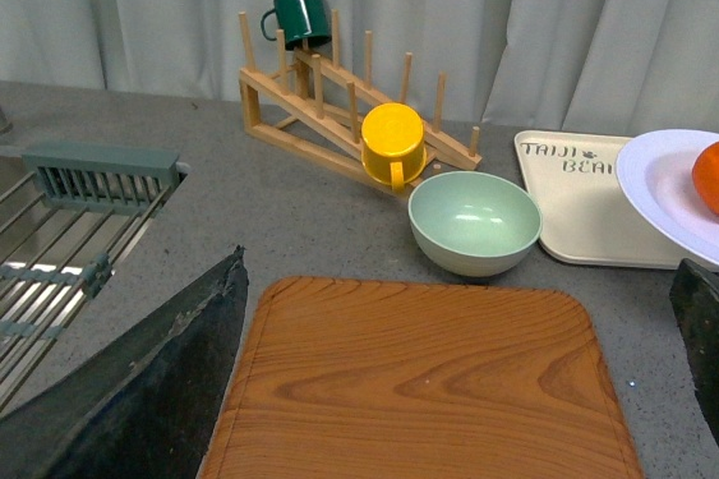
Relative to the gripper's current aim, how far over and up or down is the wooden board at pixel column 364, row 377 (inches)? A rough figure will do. 2 inches left, 11 inches down
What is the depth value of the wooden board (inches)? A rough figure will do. 16 inches
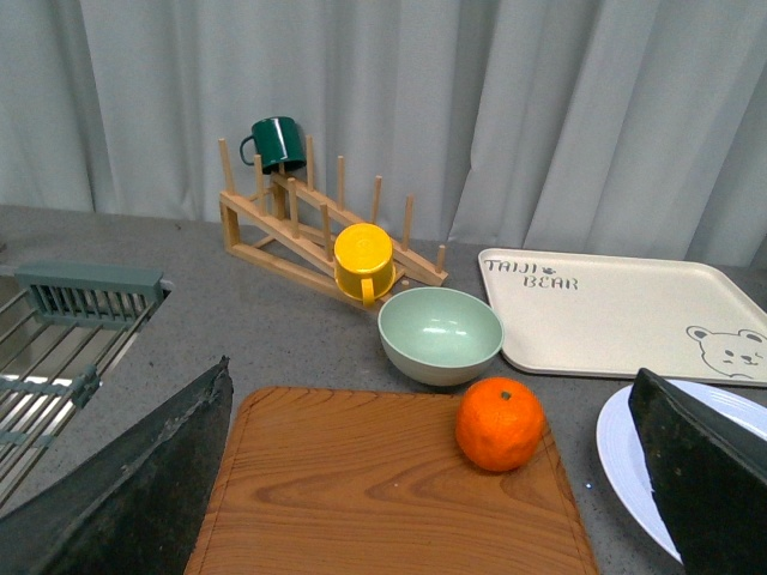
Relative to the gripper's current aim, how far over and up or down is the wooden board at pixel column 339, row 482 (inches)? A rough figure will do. 2 inches left, 11 inches down
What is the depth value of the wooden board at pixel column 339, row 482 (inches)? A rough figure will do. 16 inches
